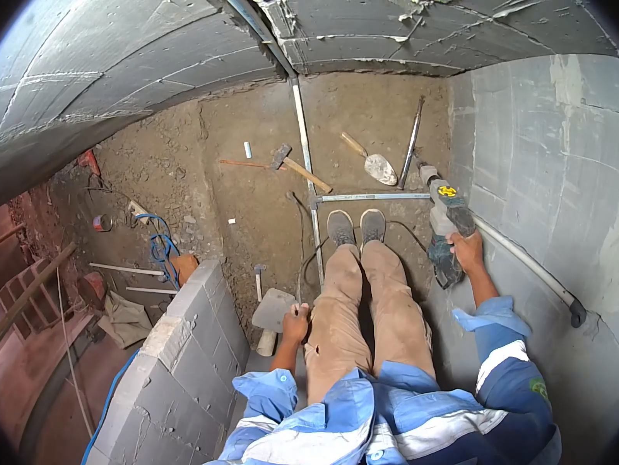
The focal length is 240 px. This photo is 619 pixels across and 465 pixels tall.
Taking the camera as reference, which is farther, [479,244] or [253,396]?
[479,244]

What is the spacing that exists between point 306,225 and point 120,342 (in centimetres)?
156.0

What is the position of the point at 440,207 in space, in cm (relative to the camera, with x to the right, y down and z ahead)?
(35.8, -7.1, 57.9)

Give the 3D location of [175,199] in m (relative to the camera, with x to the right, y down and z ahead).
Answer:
(-0.610, -0.152, 0.955)

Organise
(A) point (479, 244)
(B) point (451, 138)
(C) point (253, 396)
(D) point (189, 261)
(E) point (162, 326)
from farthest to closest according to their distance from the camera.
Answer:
(D) point (189, 261)
(B) point (451, 138)
(E) point (162, 326)
(A) point (479, 244)
(C) point (253, 396)

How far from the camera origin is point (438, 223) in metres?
0.574

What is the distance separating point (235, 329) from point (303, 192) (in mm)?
820

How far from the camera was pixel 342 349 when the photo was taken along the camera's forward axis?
0.576 m

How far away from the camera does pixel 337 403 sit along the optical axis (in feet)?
0.878

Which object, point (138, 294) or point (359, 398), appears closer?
point (359, 398)

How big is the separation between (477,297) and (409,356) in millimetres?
230

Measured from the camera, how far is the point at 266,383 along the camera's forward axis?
40.8 cm

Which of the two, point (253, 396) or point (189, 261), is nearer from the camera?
point (253, 396)

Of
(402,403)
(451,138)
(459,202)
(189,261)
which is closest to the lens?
(402,403)

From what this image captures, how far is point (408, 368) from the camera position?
0.480 m

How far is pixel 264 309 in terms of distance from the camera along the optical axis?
1.219m

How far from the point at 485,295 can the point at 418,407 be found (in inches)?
11.89

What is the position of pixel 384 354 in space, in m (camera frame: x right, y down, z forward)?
(0.203, 0.331, 0.562)

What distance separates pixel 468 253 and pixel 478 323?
176 millimetres

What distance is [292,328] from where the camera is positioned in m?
0.578

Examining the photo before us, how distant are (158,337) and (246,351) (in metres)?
0.793

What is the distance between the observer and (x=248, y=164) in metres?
0.967

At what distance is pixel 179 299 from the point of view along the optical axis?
32.59 inches
